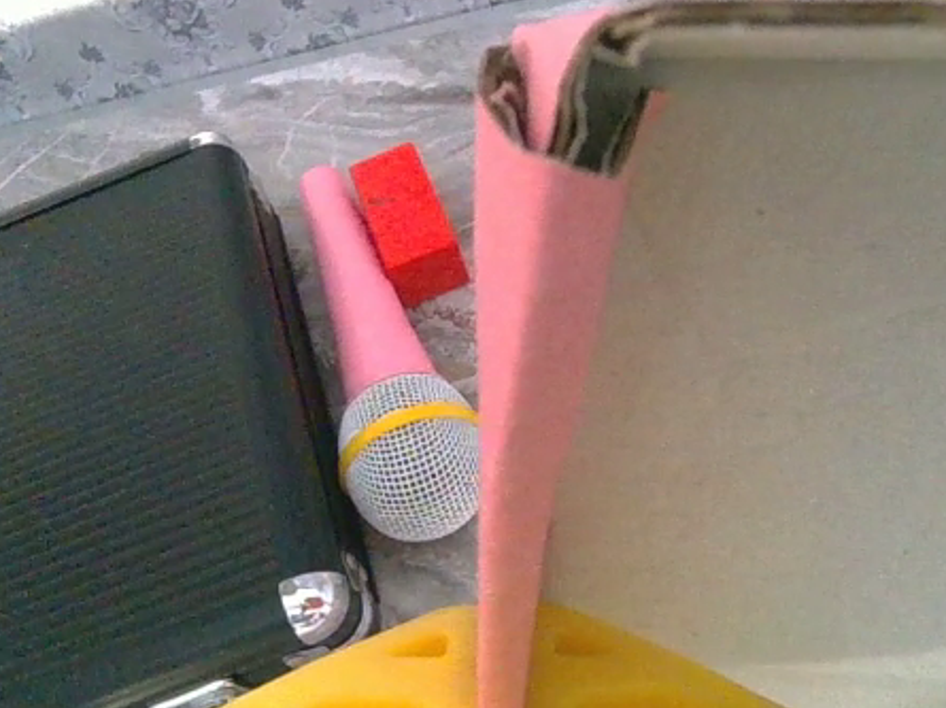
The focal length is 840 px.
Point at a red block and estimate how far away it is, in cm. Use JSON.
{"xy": [396, 194], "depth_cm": 34.1}
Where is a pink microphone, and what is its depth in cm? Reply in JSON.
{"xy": [411, 428], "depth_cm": 26.5}
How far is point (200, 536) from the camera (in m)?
0.242
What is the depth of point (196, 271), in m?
0.292
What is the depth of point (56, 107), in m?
0.477
